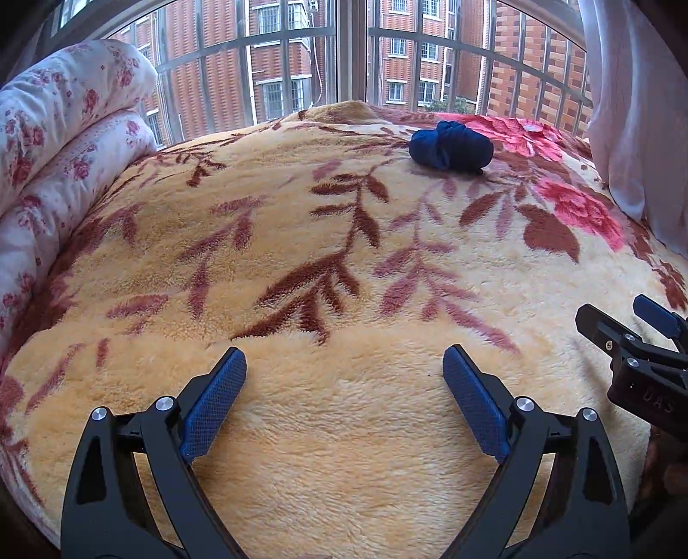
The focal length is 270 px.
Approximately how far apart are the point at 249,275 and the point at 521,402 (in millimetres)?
168

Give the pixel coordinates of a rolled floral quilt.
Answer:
(65, 142)

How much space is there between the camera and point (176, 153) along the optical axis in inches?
13.84

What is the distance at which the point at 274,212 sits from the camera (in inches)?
8.36

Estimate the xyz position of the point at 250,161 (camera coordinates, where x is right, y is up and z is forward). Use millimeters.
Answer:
(-126, 155, 308)

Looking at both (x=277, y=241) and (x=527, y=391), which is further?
(x=277, y=241)

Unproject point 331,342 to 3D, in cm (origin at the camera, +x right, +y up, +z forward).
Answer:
(-0.7, -3.0, 12.4)

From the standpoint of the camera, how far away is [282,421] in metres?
0.09

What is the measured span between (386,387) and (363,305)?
6.0 centimetres

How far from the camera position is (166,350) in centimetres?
11.3

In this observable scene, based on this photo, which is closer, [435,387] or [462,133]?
[435,387]

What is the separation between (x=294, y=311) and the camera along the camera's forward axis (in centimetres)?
15.1

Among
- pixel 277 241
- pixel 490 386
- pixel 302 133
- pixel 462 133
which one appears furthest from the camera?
pixel 302 133

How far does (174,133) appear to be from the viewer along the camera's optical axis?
53.9 centimetres

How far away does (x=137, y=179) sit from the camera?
28.0cm

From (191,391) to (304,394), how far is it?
0.151ft

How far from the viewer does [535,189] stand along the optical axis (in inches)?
11.36

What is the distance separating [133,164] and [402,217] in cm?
46.9
